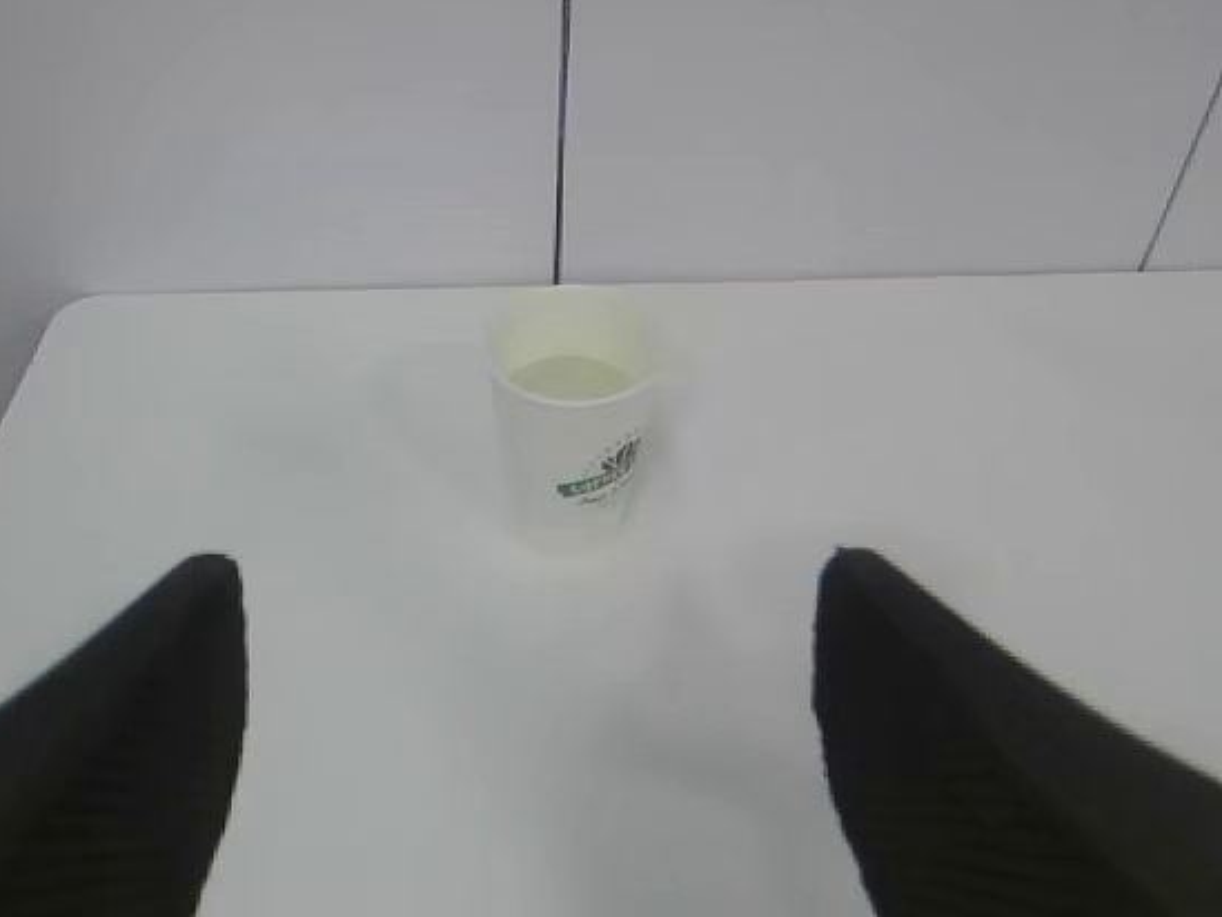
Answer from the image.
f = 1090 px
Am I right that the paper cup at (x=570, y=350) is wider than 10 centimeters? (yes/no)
no
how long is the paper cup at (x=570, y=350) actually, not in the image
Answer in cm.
12.4 centimeters
